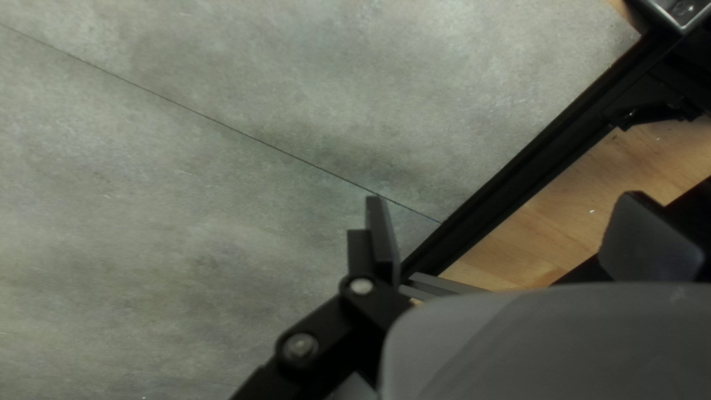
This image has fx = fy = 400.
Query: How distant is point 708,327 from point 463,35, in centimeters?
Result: Straight line: 17.3 cm.
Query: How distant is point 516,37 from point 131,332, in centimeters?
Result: Straight line: 37.9 cm.
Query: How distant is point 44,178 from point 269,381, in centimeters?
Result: Straight line: 23.2 cm.
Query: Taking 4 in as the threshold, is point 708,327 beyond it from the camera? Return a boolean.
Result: False
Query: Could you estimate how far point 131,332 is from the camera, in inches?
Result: I'd say 14.1 in.
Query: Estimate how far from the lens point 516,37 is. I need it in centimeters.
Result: Roughly 21.0 cm from the viewpoint.
